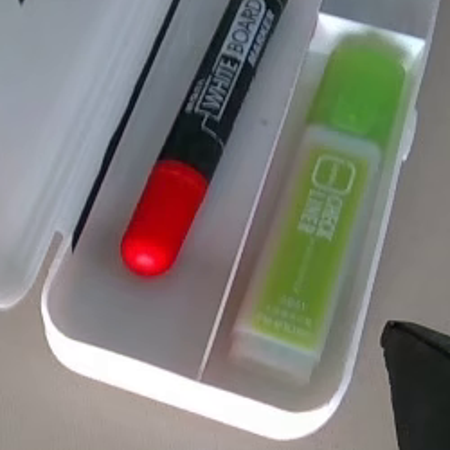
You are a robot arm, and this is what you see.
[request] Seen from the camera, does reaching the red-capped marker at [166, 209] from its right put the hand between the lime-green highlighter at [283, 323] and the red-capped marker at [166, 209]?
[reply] Yes.
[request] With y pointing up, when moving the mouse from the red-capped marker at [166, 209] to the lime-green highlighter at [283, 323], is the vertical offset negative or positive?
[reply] Negative.
